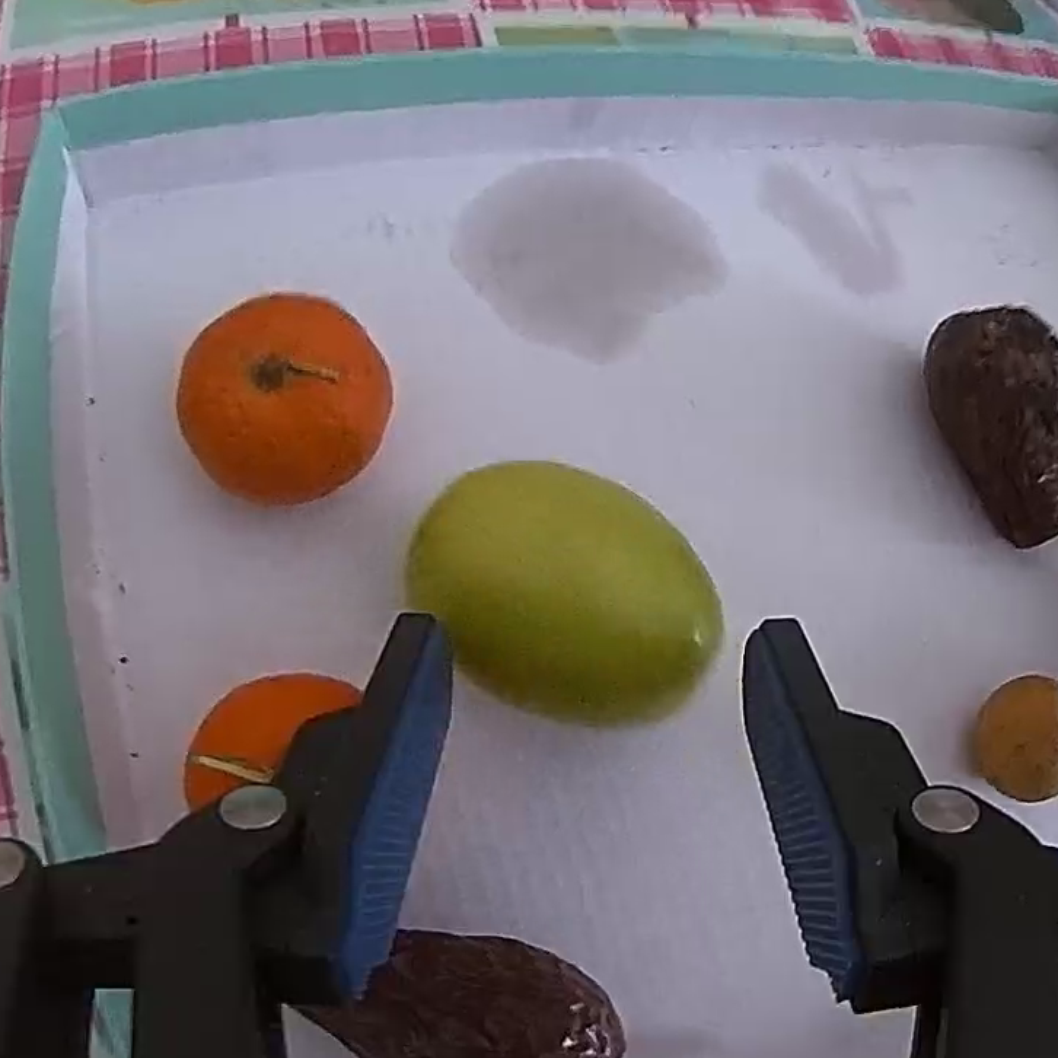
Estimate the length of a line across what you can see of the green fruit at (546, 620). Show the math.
Real size ~ 3.8 cm
Endpoints: (496, 696), (632, 491)
Apparent size = sqrt((632 - 496)**2 + (696 - 491)**2) = 246 px
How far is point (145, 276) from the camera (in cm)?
16.5
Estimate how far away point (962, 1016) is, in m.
0.049
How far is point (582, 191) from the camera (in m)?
0.203
